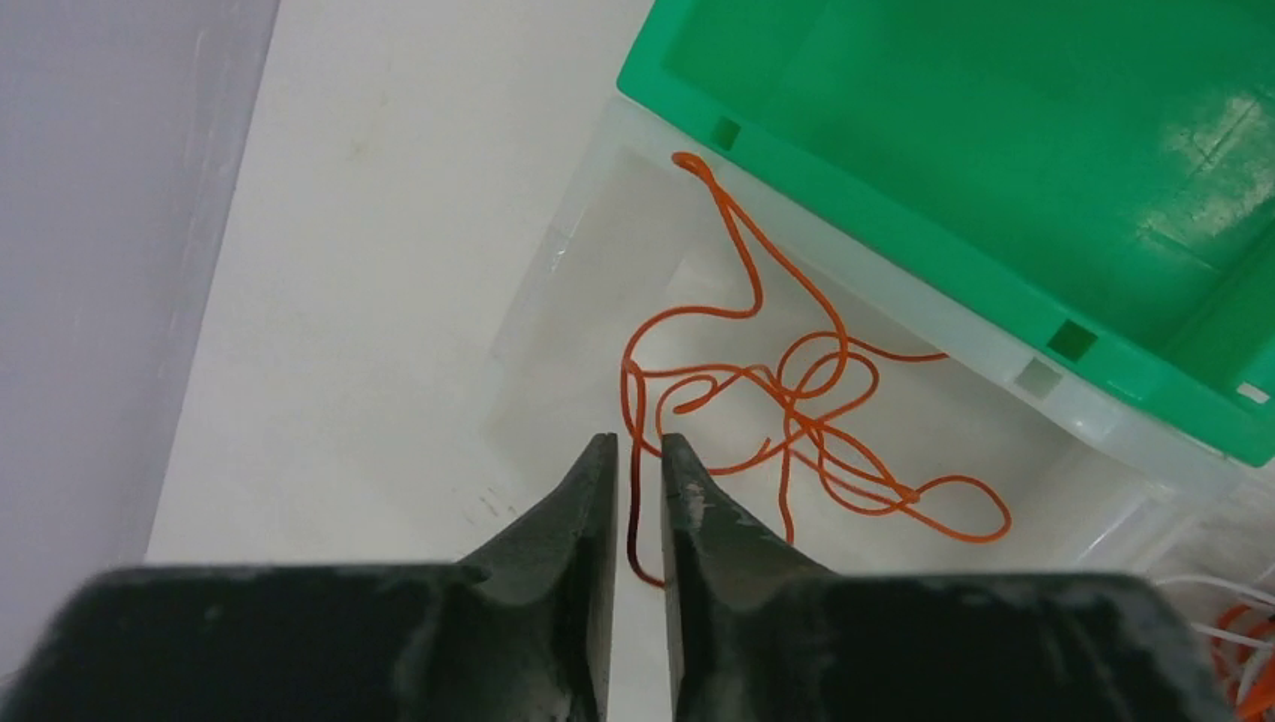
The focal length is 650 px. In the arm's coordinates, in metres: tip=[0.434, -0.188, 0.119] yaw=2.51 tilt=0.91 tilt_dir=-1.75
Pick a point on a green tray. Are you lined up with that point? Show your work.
Green tray: pixel (1029, 142)
Where the gripper would land if lowered vertically: (778, 390)
Gap right in the image ≈ 0.077 m
Gap up in the image ≈ 0.080 m
Image right, in the arm's axes = (cos(yaw), sin(yaw)) = (cos(2.51), sin(2.51)) = (-0.807, 0.590)
Image up, in the arm's axes = (-sin(yaw), cos(yaw)) = (-0.590, -0.807)
Move = gap right × image right + gap up × image up = 0.077 × (-0.807, 0.590) + 0.080 × (-0.590, -0.807) = (-0.109, -0.019) m
New position = tip + move = (0.434, -0.188) + (-0.109, -0.019) = (0.325, -0.207) m
Distance to move = √((-0.109)² + (-0.019)²) = 0.111 m
Lined up (within 0.02 m)? 0.111 ≥ 0.02, so no
